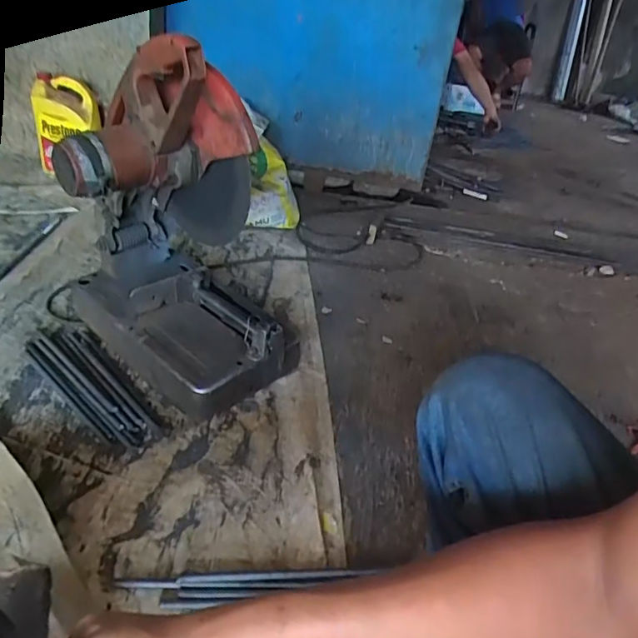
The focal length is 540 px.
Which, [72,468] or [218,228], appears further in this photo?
[218,228]

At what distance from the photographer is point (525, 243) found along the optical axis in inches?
67.38

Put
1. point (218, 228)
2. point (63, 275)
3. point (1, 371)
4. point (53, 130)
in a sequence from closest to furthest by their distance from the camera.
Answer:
point (1, 371), point (218, 228), point (63, 275), point (53, 130)

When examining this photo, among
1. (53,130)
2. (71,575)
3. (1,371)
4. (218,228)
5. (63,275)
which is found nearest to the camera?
(71,575)

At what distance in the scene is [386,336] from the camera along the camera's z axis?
1211 mm

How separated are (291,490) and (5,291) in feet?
2.53

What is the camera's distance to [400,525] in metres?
0.81

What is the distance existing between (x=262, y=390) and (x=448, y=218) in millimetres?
1115

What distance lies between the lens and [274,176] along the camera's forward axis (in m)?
1.74

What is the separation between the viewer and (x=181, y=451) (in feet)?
2.92

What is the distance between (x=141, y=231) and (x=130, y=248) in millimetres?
48

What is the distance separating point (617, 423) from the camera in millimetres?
1048

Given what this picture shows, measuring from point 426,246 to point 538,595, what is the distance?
56.14 inches

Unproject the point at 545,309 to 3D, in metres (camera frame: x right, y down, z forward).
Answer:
(0.565, -0.024, 1.349)

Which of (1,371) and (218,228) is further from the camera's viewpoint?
(218,228)

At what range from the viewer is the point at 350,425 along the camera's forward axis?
99.4 centimetres

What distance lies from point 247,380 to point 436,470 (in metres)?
0.62

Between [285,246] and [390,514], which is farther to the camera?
[285,246]

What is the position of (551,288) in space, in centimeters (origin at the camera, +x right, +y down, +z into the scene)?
(61.9, -8.1, 143.6)

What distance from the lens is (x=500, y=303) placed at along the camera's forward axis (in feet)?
4.41

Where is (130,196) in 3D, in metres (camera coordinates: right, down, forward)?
(-0.397, -0.257, 1.136)

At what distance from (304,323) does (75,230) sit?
69.1 cm

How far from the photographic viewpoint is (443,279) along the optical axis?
1435 mm
